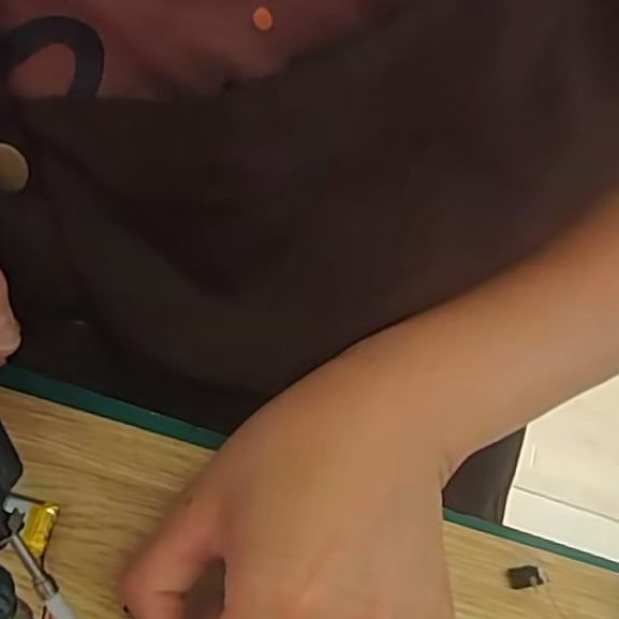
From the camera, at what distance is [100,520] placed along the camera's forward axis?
0.237 meters

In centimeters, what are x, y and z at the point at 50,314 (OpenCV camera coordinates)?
(-10.7, 0.3, 28.4)

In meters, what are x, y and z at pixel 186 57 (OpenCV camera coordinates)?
(-0.042, -0.078, 0.245)

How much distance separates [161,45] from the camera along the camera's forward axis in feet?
0.797

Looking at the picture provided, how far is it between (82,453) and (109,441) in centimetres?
1.1

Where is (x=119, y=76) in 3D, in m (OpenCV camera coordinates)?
(-0.064, -0.074, 0.246)

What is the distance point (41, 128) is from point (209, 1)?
0.068 meters

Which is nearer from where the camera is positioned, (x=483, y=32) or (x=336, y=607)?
(x=336, y=607)

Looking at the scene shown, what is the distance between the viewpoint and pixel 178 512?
210 mm

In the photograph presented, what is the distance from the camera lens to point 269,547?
0.181 meters

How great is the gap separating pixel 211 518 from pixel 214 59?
5.79 inches

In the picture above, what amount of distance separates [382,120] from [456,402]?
0.300 feet

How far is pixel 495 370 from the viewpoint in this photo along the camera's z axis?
0.256 m

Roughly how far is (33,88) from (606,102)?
0.175 metres

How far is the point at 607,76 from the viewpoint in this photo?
0.221m

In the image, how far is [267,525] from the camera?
186mm

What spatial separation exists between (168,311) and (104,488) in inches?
2.98

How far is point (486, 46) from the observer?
0.216 meters

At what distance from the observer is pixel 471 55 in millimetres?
216
